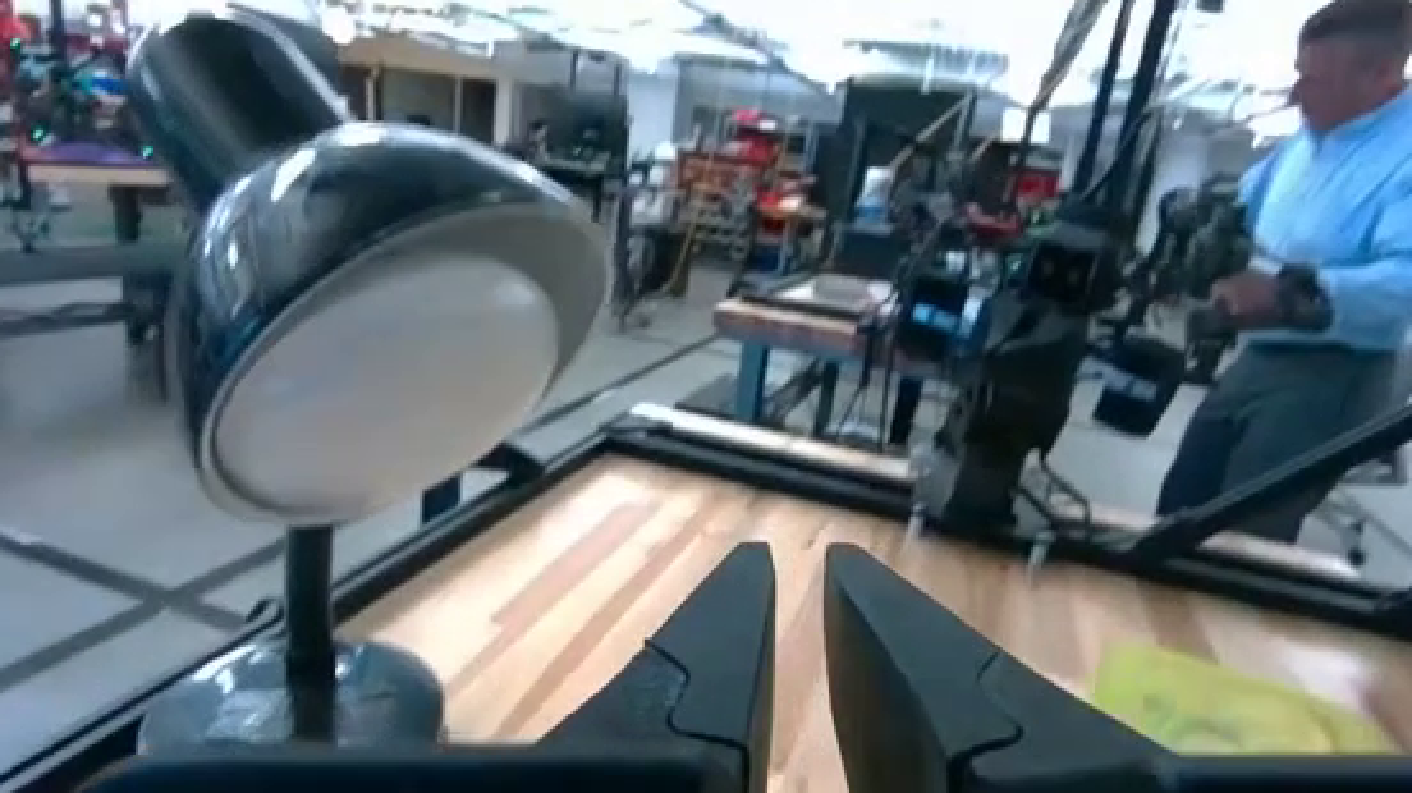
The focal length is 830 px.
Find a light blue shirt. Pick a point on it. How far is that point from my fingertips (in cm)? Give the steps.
Where the fingertips would meet: at (809, 590), depth ≈ 11.0 cm
Light blue shirt: at (1367, 190), depth ≈ 152.4 cm
Forward = object depth - fingertip depth = 152.4 - 11.0 = 141.4 cm
Right of the fingertips ≈ 117.2 cm
Down from the fingertips ≈ -49.4 cm
Distance = √(forward² + right² + down²) = √(141.4² + 117.2² + (-49.4)²) = 190.2 cm
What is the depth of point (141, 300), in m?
3.664
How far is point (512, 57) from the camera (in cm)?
466.5
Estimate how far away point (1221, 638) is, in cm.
62.5
